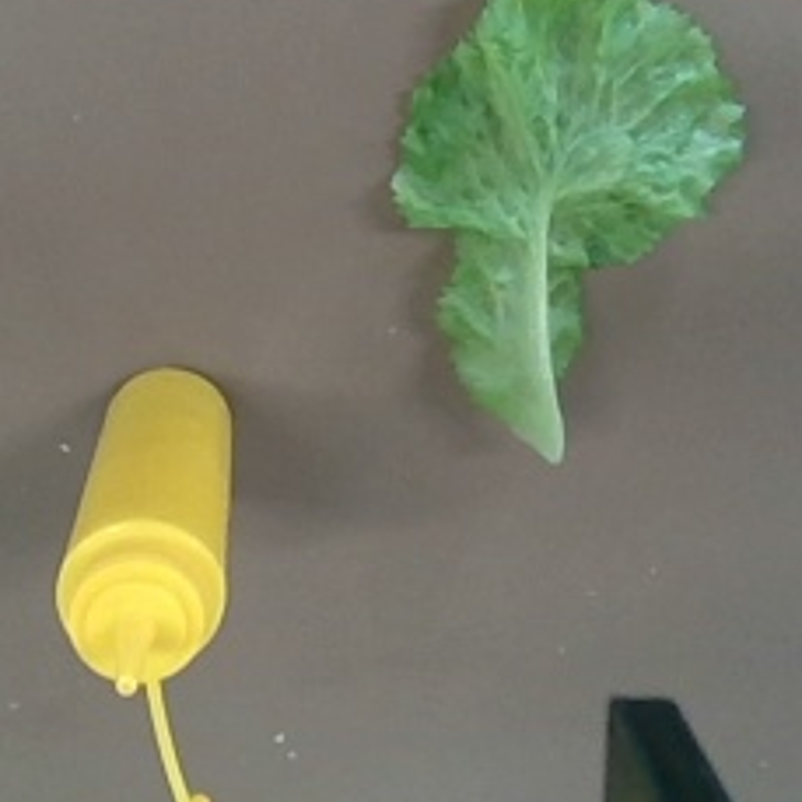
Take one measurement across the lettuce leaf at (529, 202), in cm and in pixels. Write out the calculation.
Real size ≈ 13.9 cm
Edge pixels: (449, 339), (649, 2)
Apparent size = √((649 − 449)² + (339 − 2)²) = 392 px
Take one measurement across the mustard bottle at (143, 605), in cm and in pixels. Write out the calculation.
Real size ≈ 4.5 cm
Edge pixels: (56, 602), (221, 609)
Apparent size = √((221 − 56)² + (609 − 602)²) = 165 px
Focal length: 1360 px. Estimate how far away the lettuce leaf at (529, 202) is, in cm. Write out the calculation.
Depth = focal length × real size ÷ apparent size = 1360 × 13.9 ÷ 392 = 48.2 cm
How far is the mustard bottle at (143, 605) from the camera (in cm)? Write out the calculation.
Depth = focal length × real size ÷ apparent size = 1360 × 4.5 ÷ 165 = 37.1 cm
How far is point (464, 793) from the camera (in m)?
0.562
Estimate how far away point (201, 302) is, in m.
0.503
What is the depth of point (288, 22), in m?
0.479
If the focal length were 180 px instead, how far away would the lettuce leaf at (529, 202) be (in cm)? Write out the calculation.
Depth = focal length × real size ÷ apparent size = 180 × 13.9 ÷ 392 = 6.4 cm
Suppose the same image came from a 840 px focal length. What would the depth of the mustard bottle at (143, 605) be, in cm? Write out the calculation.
Depth = focal length × real size ÷ apparent size = 840 × 4.5 ÷ 165 = 22.9 cm
